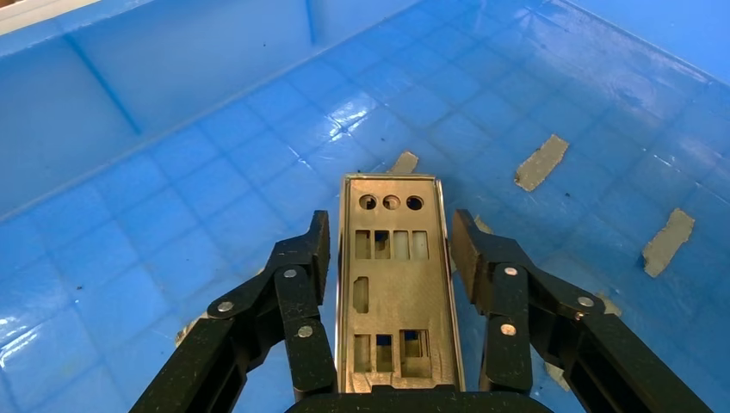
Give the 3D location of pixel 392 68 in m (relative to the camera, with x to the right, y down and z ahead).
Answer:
(0.017, -0.093, 0.244)

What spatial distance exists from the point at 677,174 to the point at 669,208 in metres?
0.026

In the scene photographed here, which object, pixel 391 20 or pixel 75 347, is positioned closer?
pixel 75 347

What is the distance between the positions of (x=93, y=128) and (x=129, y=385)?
0.126 metres

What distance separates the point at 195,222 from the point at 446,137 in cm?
14.2

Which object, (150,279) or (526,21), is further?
(526,21)

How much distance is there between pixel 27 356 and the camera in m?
0.154

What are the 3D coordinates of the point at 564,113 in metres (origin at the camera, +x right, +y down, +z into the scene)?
(0.118, -0.059, 0.222)

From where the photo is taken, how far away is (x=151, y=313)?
0.534 feet

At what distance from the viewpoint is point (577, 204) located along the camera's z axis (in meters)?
0.189

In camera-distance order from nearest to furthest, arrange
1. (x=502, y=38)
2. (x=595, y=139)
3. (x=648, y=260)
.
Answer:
(x=648, y=260) < (x=595, y=139) < (x=502, y=38)

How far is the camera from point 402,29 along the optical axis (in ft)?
0.869

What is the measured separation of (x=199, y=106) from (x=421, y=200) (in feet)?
0.470

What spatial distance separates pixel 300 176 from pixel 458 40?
15.3cm

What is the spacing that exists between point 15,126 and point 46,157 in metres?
0.020

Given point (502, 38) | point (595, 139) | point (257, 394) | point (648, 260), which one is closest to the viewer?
point (257, 394)

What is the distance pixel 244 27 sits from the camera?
0.677 ft

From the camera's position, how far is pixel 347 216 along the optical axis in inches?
6.72

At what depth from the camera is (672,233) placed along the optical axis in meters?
0.180

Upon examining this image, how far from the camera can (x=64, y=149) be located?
18.5 centimetres

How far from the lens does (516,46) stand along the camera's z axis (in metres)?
0.254

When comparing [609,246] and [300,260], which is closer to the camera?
[300,260]

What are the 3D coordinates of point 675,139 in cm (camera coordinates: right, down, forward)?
(17.6, -4.1, 21.1)
